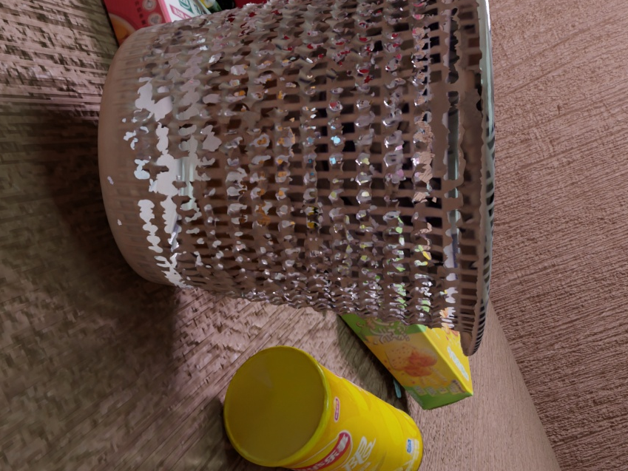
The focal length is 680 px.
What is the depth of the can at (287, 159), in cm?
51.9
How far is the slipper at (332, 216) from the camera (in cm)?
74.7
